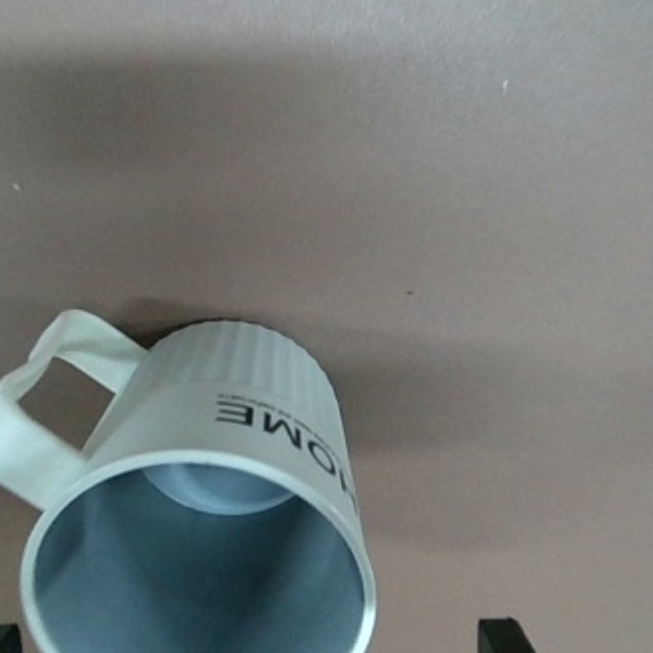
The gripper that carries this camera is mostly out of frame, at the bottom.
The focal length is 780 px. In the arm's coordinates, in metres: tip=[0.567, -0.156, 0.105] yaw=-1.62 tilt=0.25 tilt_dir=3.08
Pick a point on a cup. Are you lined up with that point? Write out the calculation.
Cup: pixel (238, 450)
Spot straight below the gripper: (270, 411)
Error right in the image ≈ -0.004 m
Error up in the image ≈ 0.031 m, ignoring height (the point only appears below the landing spot because of the viewpoint)
Image right, in the arm's axes = (cos(yaw), sin(yaw)) = (cos(-1.62), sin(-1.62)) = (-0.049, -0.999)
Image up, in the arm's axes = (-sin(yaw), cos(yaw)) = (0.999, -0.049)
Move = error right · image right + error up · image up = -0.004 · (-0.049, -0.999) + 0.031 · (0.999, -0.049) = (0.031, 0.002) m
Goal = tip + move = (0.567, -0.156) + (0.031, 0.002) = (0.598, -0.154) m
Distance to move = √(0.031² + 0.002²) = 0.031 m
Lined up (within 0.02 m)? 0.031 ≥ 0.02, so no
